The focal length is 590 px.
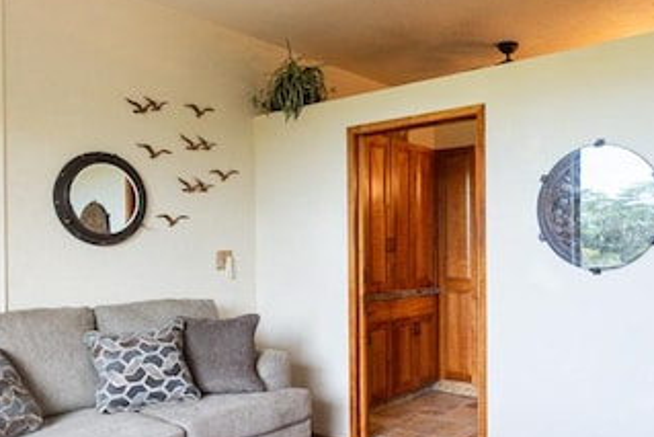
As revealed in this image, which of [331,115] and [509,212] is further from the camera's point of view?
[331,115]

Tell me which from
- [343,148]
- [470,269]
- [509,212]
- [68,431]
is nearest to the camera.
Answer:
[68,431]

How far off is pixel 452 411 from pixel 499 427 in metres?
1.52

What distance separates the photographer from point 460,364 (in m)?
5.12

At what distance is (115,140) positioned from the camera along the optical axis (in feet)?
11.9

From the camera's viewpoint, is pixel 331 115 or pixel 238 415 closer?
pixel 238 415

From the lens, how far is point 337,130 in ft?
12.6

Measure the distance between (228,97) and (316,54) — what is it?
0.88 m

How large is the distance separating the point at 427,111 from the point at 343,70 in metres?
1.85

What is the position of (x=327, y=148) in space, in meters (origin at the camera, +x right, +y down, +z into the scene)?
(0.01, -0.44, 3.90)

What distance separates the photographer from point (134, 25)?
3753 mm

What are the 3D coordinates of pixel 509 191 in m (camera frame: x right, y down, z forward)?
(0.96, -0.13, 3.02)

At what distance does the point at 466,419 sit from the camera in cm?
419

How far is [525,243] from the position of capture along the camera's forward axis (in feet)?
9.65

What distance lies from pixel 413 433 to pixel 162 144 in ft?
8.25

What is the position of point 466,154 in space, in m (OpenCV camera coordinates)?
(1.26, -0.55, 5.25)

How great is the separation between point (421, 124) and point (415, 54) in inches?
56.5

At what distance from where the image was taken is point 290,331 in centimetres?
408

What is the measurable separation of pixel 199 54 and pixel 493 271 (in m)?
2.40

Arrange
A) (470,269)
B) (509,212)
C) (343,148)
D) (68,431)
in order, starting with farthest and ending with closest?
(470,269) > (343,148) > (509,212) > (68,431)

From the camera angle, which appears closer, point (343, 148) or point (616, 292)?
point (616, 292)

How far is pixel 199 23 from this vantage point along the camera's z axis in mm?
4083

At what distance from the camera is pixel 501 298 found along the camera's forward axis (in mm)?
3020
